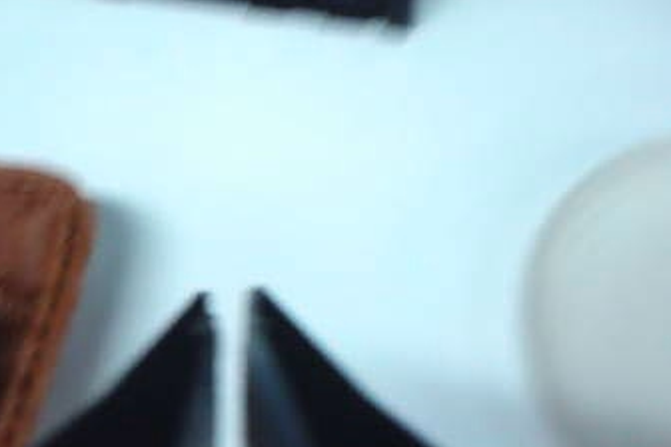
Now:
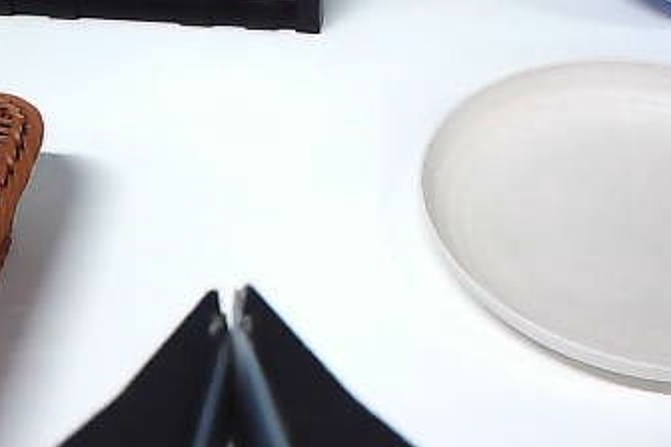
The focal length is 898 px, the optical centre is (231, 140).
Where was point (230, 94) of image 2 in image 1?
[306, 116]
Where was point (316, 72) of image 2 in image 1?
[406, 89]
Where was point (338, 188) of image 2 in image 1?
[429, 264]
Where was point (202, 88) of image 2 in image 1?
[273, 105]
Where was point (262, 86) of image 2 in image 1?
[343, 106]
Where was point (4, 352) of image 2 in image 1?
out of view
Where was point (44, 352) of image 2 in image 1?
out of view
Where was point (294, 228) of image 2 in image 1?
[377, 318]
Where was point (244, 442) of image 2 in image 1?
on the gripper
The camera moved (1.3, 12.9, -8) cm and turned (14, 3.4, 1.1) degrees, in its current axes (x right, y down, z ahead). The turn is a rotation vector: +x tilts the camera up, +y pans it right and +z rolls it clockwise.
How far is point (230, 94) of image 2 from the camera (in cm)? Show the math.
Same point in image 1: (306, 116)
Lens distortion: small
Without the rotation = (306, 116) rotated by (-14, -3.4, -1.1) degrees = (255, 337)
Parallax in y = 337 − 94 = 243 px
Pixels from centre = 337 − 140 = 197 px
Depth = (focal length × move down − pixels from centre × move ahead) ÷ parallax = (898 × 12.9 − 197 × (-8)) ÷ 243 = (11584.2 − (-1576)) ÷ 243 = 13160.2 ÷ 243 = 54.2 cm
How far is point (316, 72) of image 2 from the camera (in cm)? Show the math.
Same point in image 1: (406, 89)
Lens distortion: small
Without the rotation = (406, 89) rotated by (-14, -3.4, -1.1) degrees = (354, 307)
Parallax in y = 307 − 72 = 235 px
Pixels from centre = 307 − 140 = 167 px
Depth = (focal length × move down − pixels from centre × move ahead) ÷ parallax = (898 × 12.9 − 167 × (-8)) ÷ 235 = (11584.2 − (-1336)) ÷ 235 = 12920.2 ÷ 235 = 55.0 cm
